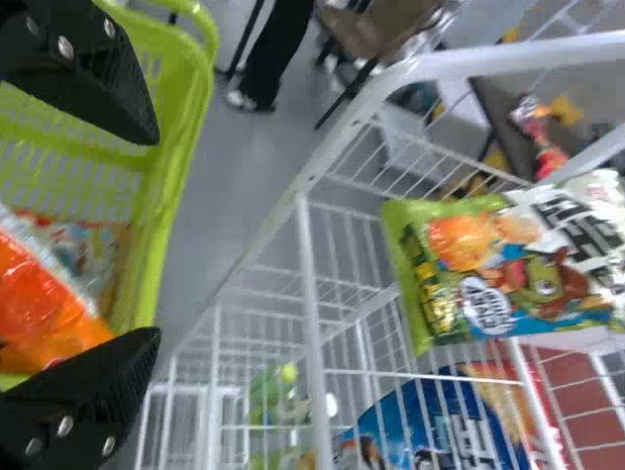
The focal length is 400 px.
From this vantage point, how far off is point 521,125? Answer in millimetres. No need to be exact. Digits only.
1317
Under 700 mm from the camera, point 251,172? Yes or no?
No
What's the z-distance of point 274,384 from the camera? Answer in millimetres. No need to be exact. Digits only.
740
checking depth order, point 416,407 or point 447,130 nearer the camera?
point 416,407
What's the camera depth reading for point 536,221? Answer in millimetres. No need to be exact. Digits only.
355
